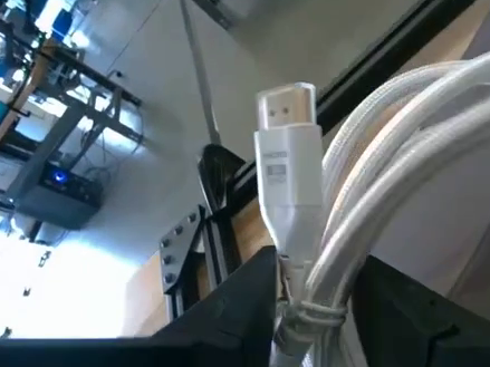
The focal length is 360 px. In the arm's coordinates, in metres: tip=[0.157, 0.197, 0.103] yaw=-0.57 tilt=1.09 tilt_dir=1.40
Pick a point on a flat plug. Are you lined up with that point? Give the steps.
Flat plug: at (288, 142)
Going straight down, the gripper lands at: (313, 264)
Gap right in the picture ≈ 0.016 m, ignoring height (the point only appears left of the landing spot because of the viewpoint)
Gap up in the picture ≈ 0.016 m
Picture right, in the arm's axes = (cos(yaw), sin(yaw)) = (cos(-0.57), sin(-0.57)) = (0.842, -0.540)
Picture up, in the arm's axes = (-sin(yaw), cos(yaw)) = (0.540, 0.842)
Move = gap right × picture right + gap up × picture up = 0.016 × (0.842, -0.540) + 0.016 × (0.540, 0.842) = (0.022, 0.005) m
Target = tip + move = (0.157, 0.197) + (0.022, 0.005) = (0.179, 0.202) m
Distance to move = √(0.022² + 0.005²) = 0.023 m
Lined up (within 0.02 m)? 0.023 ≥ 0.02, so no
